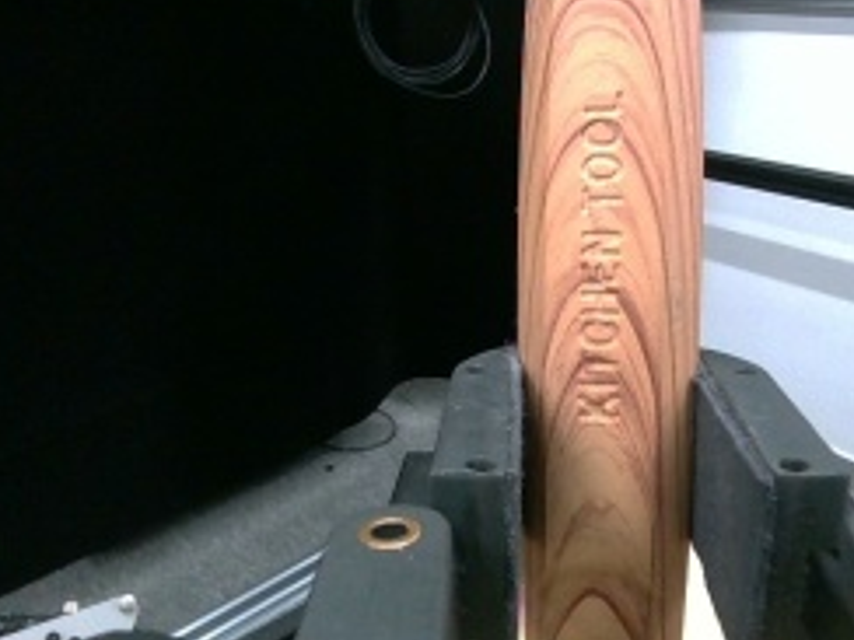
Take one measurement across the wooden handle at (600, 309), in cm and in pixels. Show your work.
Actual size ≈ 2.3 cm
Opposite edges: (519, 309), (698, 309)
Size in pixels = 698 − 519 = 179 px
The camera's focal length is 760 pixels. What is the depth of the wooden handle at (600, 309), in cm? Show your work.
Depth = focal length × actual size / size in pixels = 760 × 2.3 / 179 = 9.8 cm
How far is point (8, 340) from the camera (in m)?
1.079
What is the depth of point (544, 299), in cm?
9.7
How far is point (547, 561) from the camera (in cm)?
9.9
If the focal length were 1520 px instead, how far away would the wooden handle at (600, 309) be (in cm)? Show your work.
Depth = focal length × actual size / size in pixels = 1520 × 2.3 / 179 = 19.5 cm
